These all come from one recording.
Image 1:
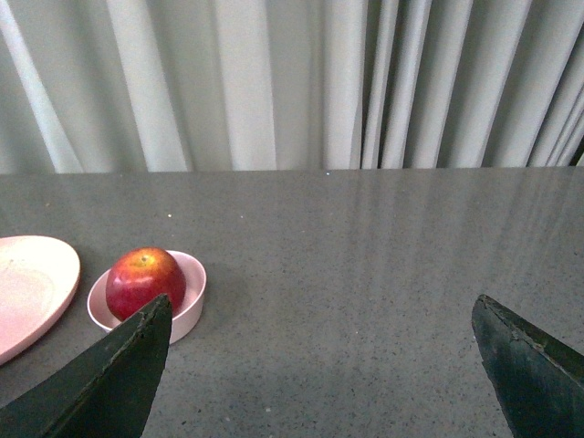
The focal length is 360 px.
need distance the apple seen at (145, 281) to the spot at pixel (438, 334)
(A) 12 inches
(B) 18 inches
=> A
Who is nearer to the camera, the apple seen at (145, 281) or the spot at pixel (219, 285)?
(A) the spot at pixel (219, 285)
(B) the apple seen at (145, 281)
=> B
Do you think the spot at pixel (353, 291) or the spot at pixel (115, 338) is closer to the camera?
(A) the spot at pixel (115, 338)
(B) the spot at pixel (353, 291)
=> A
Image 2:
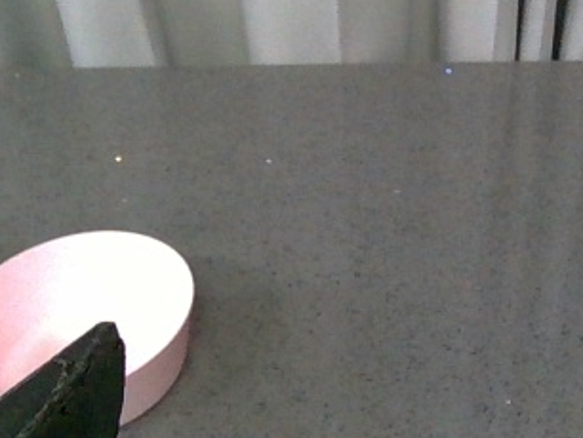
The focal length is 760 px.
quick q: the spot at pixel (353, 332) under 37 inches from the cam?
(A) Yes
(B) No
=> A
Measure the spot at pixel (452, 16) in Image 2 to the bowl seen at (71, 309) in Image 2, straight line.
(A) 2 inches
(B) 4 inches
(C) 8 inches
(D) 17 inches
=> D
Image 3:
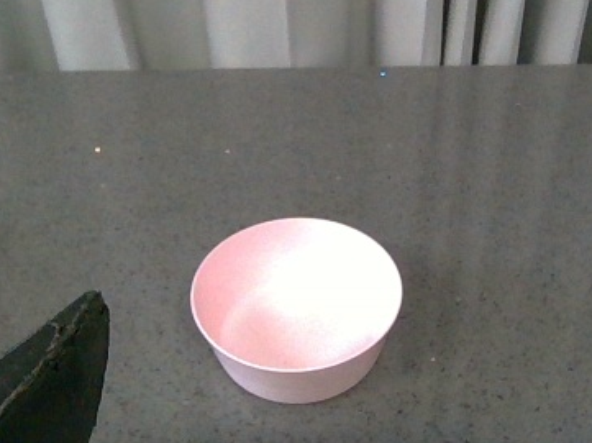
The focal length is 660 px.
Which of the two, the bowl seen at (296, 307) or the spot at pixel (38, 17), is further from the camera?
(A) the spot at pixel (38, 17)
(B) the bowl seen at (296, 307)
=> A
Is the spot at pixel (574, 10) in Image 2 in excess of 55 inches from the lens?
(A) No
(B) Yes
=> A
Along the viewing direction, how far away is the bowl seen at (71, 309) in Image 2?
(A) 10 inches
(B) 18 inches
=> B
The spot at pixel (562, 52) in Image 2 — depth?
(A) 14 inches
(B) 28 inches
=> B
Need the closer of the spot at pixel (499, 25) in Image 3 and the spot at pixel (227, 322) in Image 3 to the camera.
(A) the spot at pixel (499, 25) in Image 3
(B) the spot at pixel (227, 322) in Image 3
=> B
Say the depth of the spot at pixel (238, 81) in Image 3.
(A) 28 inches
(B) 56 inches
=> A
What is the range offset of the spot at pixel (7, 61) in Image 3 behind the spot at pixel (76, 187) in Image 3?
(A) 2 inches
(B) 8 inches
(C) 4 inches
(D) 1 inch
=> B
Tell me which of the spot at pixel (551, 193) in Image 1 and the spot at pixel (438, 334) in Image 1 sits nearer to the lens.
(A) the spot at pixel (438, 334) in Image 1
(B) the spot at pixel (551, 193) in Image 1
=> A
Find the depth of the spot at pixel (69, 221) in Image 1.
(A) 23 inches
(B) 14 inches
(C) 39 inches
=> A
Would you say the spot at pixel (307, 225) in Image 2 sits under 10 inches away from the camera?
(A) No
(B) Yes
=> A
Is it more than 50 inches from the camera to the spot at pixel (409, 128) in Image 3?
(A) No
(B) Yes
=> A
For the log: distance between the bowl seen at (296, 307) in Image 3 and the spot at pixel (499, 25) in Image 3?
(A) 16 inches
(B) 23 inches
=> A
